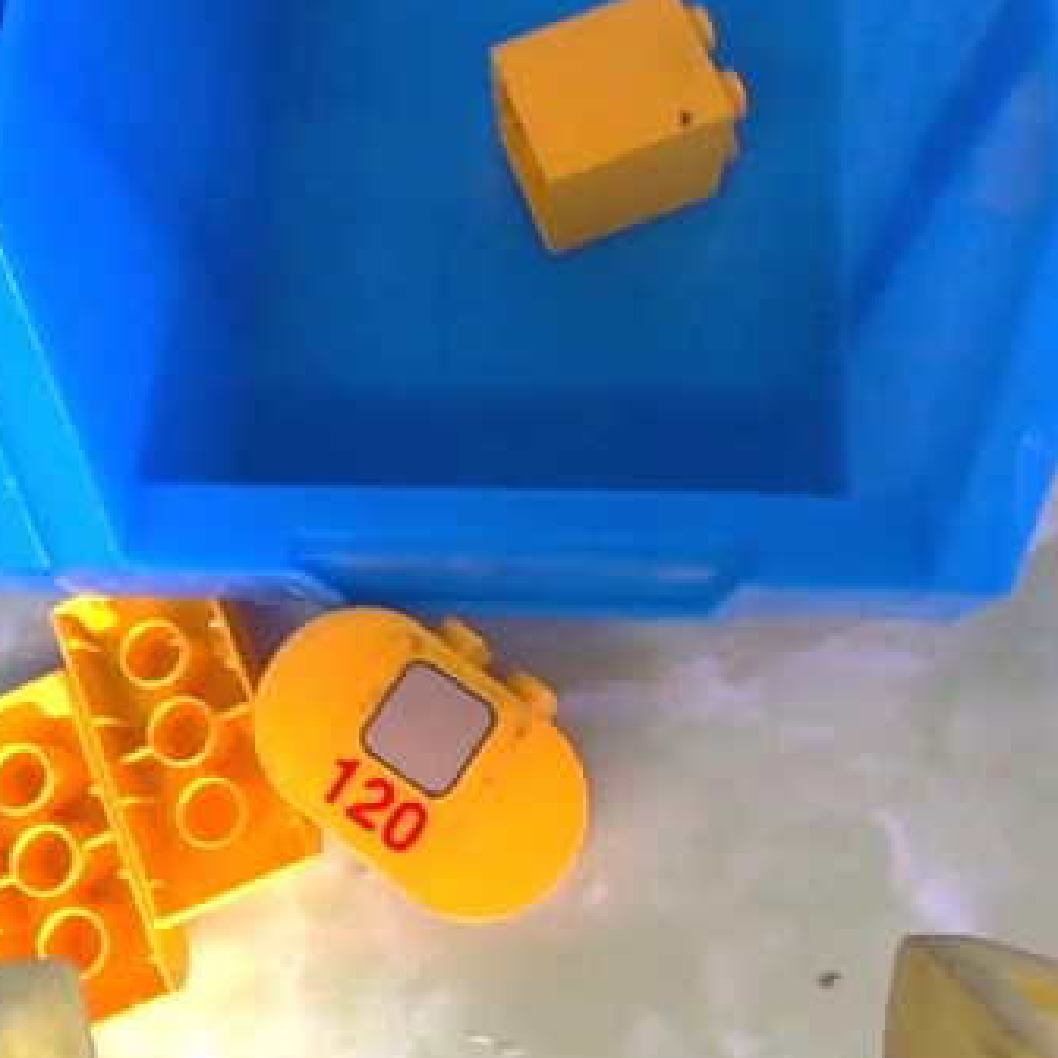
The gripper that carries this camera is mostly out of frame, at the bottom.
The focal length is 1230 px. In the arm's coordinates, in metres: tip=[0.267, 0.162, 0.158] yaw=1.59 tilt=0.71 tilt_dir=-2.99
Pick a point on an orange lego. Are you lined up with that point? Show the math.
Orange lego: at (11, 779)
Spot straight below the gripper: (576, 917)
Error right in the image ~ -0.105 m
Error up in the image ~ 0.028 m
Image right, in the arm's axes = (cos(yaw), sin(yaw)) = (cos(1.59), sin(1.59)) = (-0.019, 1.000)
Image up, in the arm's axes = (-sin(yaw), cos(yaw)) = (-1.000, -0.019)
Move = error right * image right + error up * image up = -0.105 * (-0.019, 1.000) + 0.028 * (-1.000, -0.019) = (-0.026, -0.106) m
Target = tip + move = (0.267, 0.162) + (-0.026, -0.106) = (0.241, 0.056) m
Distance to move = sqrt((-0.026)**2 + (-0.106)**2) = 0.109 m
Lined up (within 0.02 m)? 0.109 >= 0.02, so no
